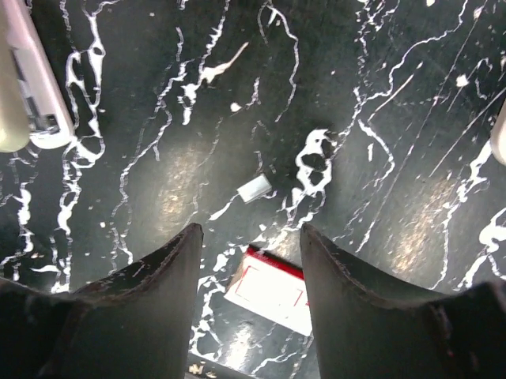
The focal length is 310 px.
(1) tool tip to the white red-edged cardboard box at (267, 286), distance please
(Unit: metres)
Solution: 0.082 metres
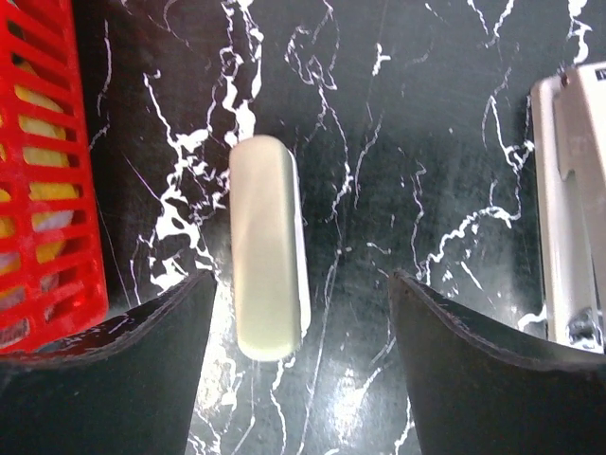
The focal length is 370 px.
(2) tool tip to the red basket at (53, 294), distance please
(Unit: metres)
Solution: 0.120 metres
